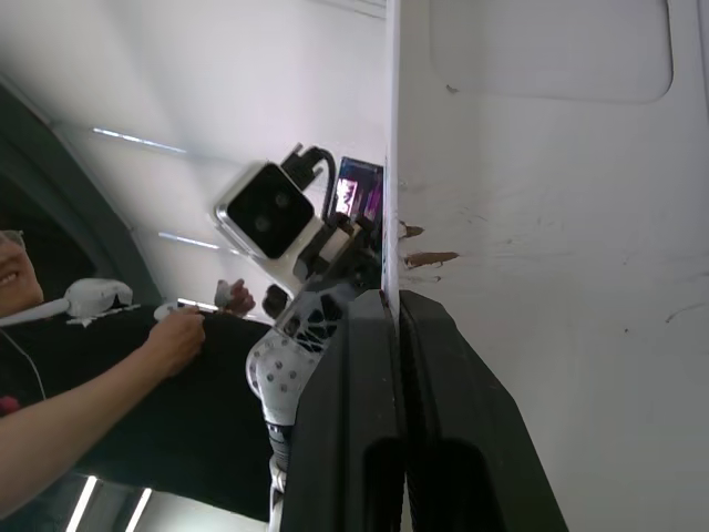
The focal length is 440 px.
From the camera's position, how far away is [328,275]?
0.225 metres

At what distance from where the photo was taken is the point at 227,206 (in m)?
0.226

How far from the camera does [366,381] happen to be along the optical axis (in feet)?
0.219

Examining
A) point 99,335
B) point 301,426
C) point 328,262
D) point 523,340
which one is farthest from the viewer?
point 99,335

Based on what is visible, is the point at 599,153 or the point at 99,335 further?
the point at 99,335

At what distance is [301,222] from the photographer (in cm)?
24.5

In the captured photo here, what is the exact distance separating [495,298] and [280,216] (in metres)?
0.147

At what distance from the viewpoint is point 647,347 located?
12.1 cm

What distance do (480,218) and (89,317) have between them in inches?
38.29

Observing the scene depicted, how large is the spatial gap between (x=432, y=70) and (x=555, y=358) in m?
0.093

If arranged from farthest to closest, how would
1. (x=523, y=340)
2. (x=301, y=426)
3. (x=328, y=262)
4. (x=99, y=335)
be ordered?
(x=99, y=335)
(x=328, y=262)
(x=523, y=340)
(x=301, y=426)

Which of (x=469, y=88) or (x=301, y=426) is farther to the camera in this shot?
(x=469, y=88)

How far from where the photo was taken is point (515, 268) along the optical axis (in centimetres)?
12.2

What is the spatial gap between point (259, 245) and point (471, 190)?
0.136 metres

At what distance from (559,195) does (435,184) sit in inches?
1.49

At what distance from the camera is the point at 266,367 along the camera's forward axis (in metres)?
0.294

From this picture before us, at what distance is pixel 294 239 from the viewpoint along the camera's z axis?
243mm

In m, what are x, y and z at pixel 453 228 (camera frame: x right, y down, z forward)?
(0.029, -0.010, 0.122)

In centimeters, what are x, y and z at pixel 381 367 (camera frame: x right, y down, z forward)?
(0.5, 1.6, 7.0)

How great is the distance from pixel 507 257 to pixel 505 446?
71mm

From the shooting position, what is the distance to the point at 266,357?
0.295m

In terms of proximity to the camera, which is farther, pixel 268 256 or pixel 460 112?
pixel 268 256

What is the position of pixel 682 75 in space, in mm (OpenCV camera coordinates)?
(111, -63, 143)
